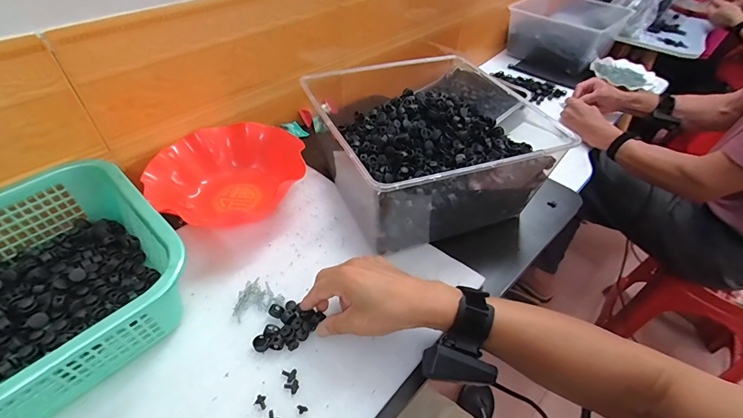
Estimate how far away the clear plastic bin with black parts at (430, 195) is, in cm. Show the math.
Edges: (346, 204), (576, 136)
Physical size ≈ 37.3 cm
Size in pixels = sqrt((576 - 346)^2 + (204 - 136)^2) = 240 px
Focal length ≈ 370 px
Distance from the camera = focal length * physical size / size in pixels = 370 * 37.3 / 240 = 57.5 cm
